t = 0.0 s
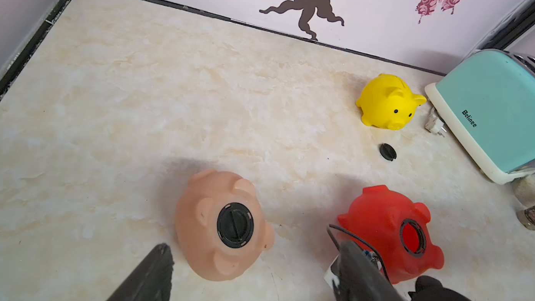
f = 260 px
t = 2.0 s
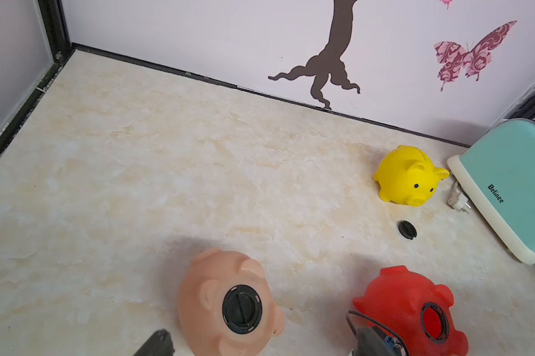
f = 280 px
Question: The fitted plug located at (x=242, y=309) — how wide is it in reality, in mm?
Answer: 43

